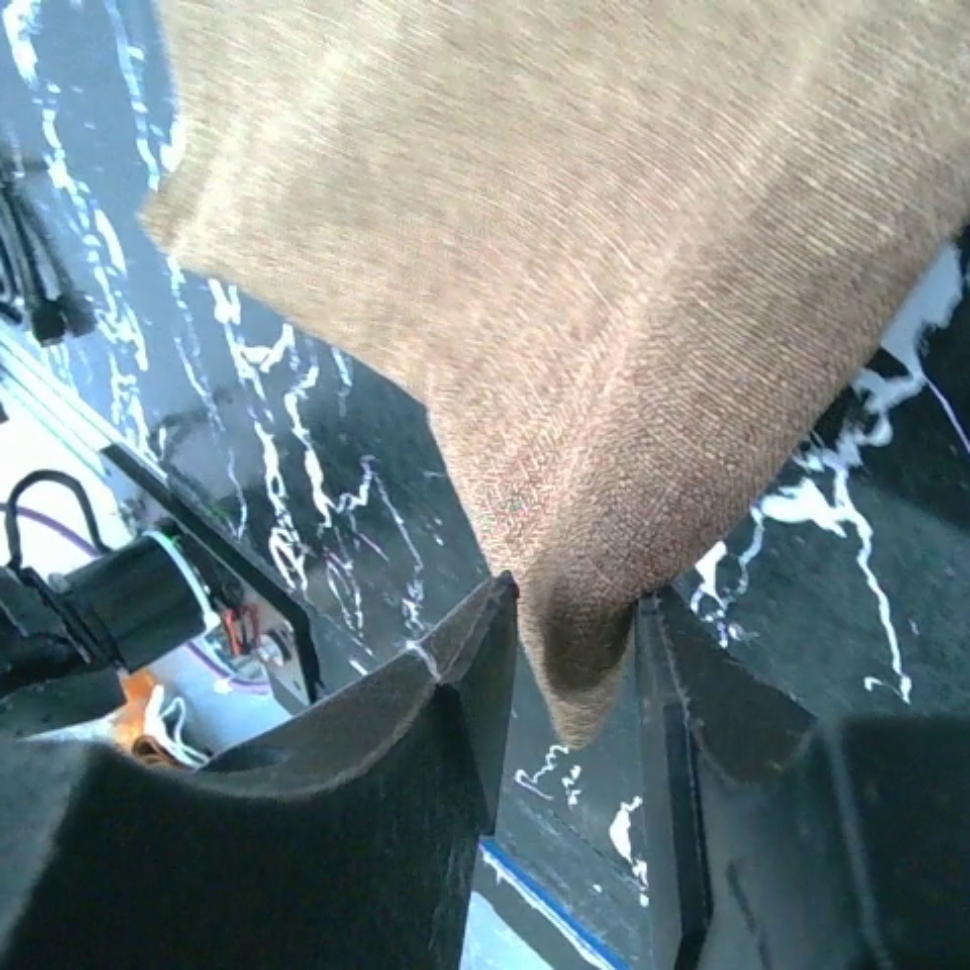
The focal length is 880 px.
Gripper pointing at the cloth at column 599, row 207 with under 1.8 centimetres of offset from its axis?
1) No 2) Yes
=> 1
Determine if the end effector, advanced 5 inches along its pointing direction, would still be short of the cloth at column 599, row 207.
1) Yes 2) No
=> 2
